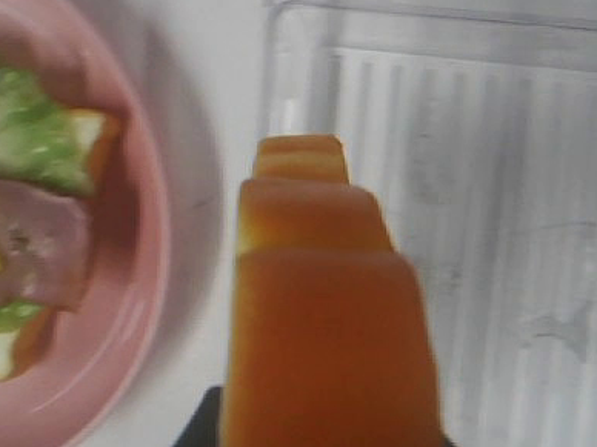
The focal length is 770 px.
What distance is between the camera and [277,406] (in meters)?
0.070

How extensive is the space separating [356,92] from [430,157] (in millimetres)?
35

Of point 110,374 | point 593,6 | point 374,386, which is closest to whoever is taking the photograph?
point 374,386

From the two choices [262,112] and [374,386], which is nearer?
[374,386]

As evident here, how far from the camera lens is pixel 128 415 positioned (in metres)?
0.297

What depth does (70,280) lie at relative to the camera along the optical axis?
26.6 centimetres

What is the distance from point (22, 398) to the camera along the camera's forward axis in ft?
0.980

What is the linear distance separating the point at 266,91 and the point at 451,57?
67 mm

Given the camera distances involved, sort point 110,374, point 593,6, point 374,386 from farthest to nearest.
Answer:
point 110,374, point 593,6, point 374,386

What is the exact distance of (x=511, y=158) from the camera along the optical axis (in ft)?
0.884

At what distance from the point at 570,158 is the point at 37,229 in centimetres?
18.4

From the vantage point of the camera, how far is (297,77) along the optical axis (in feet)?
0.919

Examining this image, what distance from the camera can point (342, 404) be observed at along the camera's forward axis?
2.79 inches

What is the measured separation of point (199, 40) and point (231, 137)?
0.037 m

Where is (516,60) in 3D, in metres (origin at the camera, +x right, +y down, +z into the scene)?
(0.075, -0.056, 0.267)

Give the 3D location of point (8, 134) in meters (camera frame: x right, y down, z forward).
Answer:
(-0.102, -0.031, 0.271)

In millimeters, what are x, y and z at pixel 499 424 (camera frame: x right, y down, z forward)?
(72, 72, 275)

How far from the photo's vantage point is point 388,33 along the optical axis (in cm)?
27.3

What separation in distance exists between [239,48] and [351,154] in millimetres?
57

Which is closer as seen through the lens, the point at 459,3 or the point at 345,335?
the point at 345,335

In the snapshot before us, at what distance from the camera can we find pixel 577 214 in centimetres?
26.7

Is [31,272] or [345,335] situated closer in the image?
[345,335]

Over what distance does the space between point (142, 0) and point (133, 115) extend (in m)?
0.046
